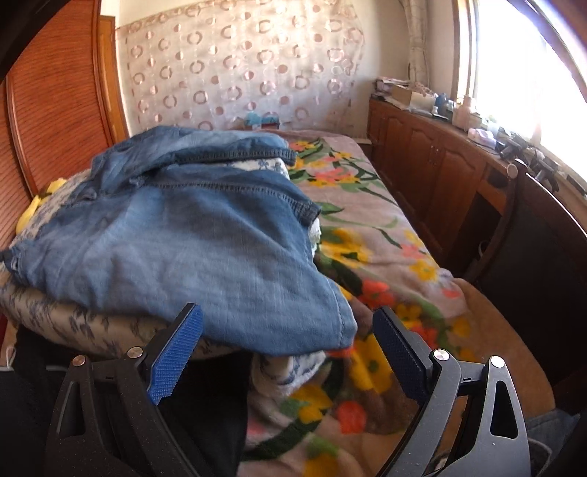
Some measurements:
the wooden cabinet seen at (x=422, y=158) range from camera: 1.167 m.
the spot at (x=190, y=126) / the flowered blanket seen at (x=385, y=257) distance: 2.123 m.
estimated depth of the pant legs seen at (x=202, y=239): 0.197 m.
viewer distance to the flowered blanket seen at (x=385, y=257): 0.535 m.
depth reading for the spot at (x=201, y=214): 0.219 m.
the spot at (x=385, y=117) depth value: 1.530 m.
